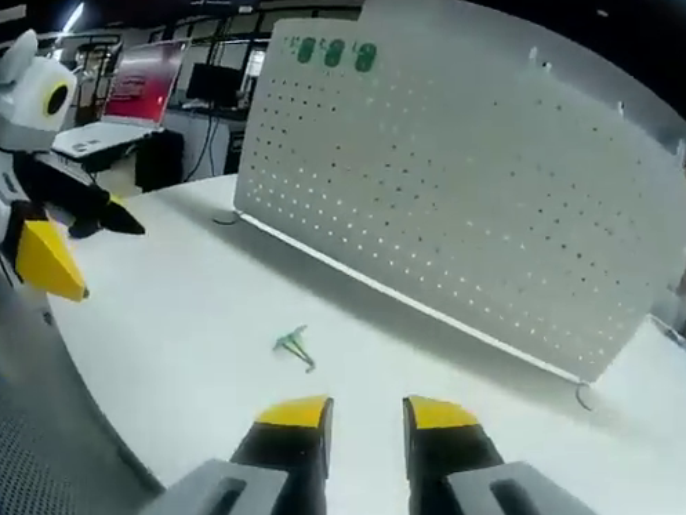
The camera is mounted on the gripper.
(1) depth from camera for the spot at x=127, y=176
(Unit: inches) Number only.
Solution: 98.3
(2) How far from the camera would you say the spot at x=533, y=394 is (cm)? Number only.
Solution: 29.9
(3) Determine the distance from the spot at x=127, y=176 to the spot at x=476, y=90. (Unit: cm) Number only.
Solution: 345.5
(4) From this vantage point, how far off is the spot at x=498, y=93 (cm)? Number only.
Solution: 27.1
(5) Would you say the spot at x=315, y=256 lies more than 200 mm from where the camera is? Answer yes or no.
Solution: Yes
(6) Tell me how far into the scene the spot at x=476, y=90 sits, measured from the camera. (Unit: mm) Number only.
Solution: 283
